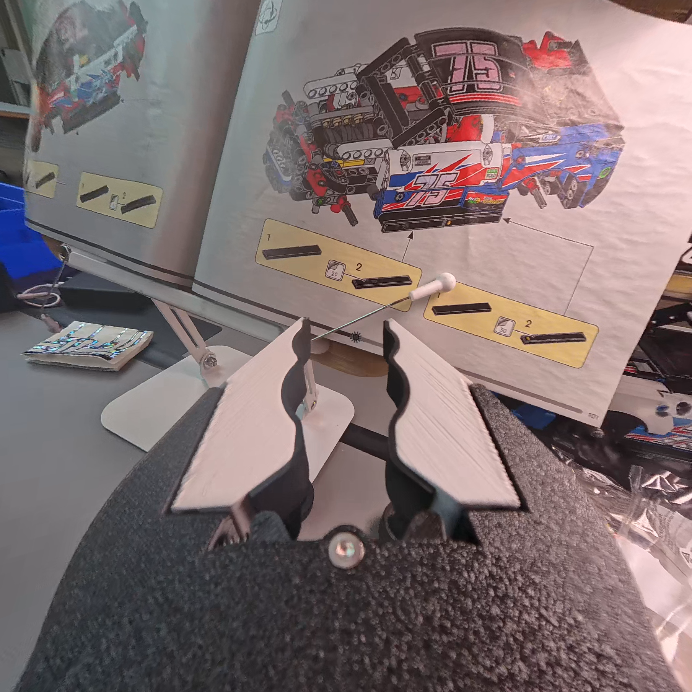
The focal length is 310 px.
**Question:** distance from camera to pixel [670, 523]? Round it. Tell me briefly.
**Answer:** About 10 inches.

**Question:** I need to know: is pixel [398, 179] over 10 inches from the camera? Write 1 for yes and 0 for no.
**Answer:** 0

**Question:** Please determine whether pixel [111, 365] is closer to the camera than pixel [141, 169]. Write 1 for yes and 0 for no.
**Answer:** 0

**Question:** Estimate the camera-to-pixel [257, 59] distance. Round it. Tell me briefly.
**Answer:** I'd say 6 inches.

